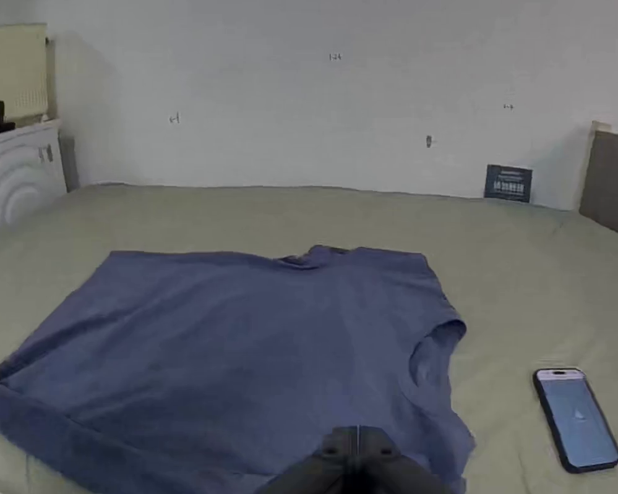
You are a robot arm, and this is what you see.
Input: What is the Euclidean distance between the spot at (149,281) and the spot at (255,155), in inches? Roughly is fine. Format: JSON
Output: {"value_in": 32}
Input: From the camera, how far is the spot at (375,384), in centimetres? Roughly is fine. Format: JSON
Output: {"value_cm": 36}
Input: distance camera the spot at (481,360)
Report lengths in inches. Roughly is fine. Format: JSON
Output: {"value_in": 15}
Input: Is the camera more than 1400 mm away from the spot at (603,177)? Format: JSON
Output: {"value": false}
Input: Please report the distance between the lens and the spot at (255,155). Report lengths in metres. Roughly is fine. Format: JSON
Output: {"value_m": 1.29}
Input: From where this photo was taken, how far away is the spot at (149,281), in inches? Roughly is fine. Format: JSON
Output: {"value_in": 23}
